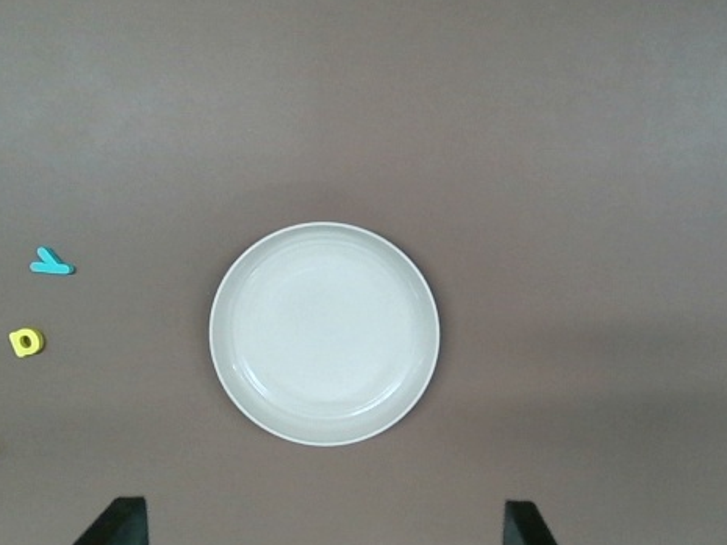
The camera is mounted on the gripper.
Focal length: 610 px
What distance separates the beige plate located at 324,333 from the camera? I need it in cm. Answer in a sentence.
The camera sees the beige plate located at 324,333 at a depth of 54.0 cm.
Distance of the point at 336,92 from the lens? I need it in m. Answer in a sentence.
The distance between the lens and the point at 336,92 is 0.519 m.
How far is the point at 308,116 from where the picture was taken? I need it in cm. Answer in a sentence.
Seen from the camera, the point at 308,116 lies at a depth of 52.2 cm.
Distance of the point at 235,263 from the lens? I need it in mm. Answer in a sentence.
From the lens, the point at 235,263 is about 511 mm away.
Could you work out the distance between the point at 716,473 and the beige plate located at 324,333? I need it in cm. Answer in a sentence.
A straight line from the point at 716,473 to the beige plate located at 324,333 would be 39.3 cm long.
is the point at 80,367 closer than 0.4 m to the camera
no
